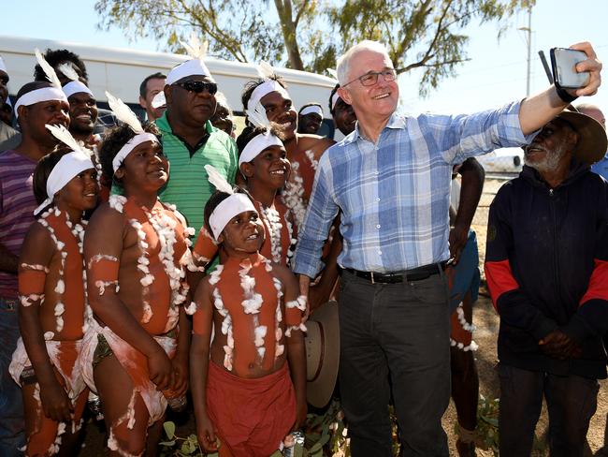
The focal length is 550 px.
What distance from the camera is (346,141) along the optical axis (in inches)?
114

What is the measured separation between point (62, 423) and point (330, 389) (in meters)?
1.40

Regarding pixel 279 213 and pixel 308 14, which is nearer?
pixel 279 213

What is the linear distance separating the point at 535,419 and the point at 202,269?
2.01 meters

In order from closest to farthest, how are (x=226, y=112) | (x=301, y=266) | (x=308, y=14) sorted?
(x=301, y=266) → (x=226, y=112) → (x=308, y=14)

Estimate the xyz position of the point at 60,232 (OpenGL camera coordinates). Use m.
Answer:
(-1.21, -0.02, -2.73)

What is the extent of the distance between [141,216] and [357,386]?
145 centimetres

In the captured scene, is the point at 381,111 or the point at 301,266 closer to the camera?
the point at 381,111

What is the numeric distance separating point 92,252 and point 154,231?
0.32 m

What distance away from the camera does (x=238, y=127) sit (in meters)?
8.05

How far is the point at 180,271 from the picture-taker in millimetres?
2789

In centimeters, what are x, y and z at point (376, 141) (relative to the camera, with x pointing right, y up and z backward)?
(36, 43, -275)

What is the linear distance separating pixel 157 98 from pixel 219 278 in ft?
8.61

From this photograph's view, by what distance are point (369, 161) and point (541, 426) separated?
2710 millimetres

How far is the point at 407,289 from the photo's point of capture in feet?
8.72

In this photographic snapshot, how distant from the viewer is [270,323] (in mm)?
2775

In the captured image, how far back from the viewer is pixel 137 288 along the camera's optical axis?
2637mm

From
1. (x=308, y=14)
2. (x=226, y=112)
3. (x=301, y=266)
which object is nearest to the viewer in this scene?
(x=301, y=266)

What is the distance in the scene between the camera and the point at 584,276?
2896 millimetres

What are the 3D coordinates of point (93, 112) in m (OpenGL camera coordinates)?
(-1.53, 0.84, -3.99)

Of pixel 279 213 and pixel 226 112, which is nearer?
pixel 279 213

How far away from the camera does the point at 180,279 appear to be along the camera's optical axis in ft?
9.40

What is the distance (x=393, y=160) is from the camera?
8.75 ft
